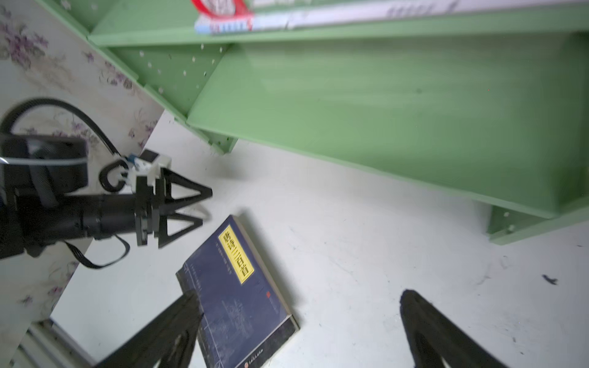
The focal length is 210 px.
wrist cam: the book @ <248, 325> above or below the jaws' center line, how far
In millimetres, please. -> Down by 226 mm.
